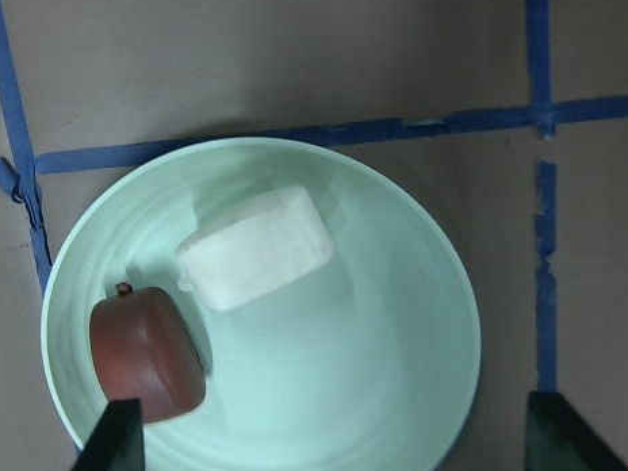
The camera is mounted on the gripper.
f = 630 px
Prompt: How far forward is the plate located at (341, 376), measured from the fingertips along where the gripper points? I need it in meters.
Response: 0.148

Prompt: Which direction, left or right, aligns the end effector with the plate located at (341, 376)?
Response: right

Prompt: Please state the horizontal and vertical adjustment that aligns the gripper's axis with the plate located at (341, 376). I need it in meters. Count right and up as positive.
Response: [0.017, -0.053]

